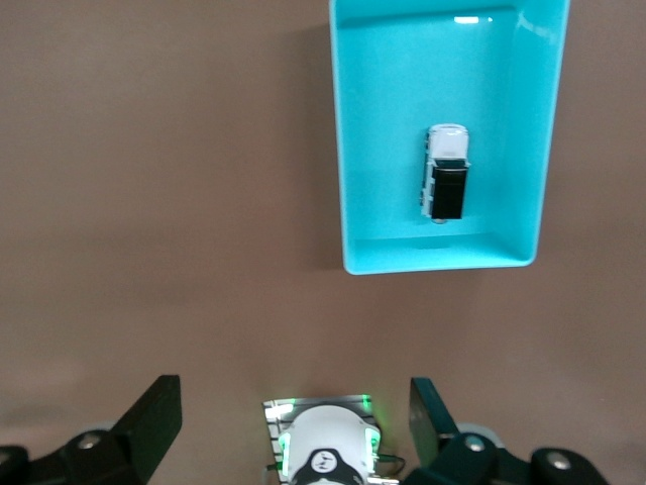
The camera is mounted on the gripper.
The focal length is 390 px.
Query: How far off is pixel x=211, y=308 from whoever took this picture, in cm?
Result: 63.9 cm.
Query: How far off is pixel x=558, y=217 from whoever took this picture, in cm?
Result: 57.0 cm.
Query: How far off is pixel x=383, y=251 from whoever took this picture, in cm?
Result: 55.8 cm.
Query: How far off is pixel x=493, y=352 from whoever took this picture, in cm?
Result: 65.6 cm.
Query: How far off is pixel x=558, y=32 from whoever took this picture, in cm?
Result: 40.1 cm.
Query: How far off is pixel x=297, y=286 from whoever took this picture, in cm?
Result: 62.2 cm.
